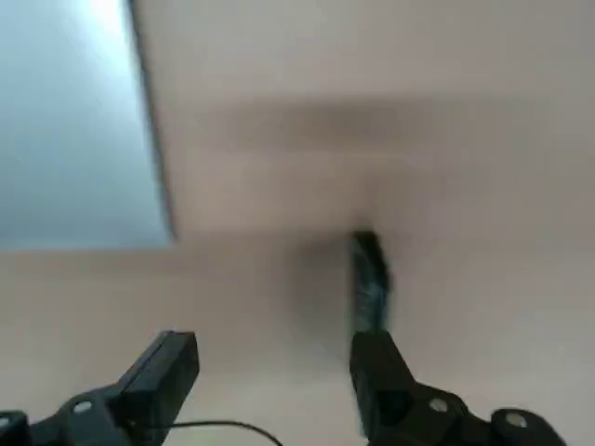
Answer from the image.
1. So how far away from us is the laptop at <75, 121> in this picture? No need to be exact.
241 mm
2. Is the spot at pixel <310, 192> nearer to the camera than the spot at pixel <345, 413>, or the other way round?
The spot at pixel <310, 192>
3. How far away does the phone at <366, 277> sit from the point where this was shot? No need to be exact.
244 mm
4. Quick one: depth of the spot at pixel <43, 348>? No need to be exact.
338 mm
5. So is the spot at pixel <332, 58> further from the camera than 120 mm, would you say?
Yes
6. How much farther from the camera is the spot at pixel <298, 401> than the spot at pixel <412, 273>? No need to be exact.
66 mm
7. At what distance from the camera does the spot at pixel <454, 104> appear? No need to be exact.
246 mm
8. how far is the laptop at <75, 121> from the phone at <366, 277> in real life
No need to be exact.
224 mm
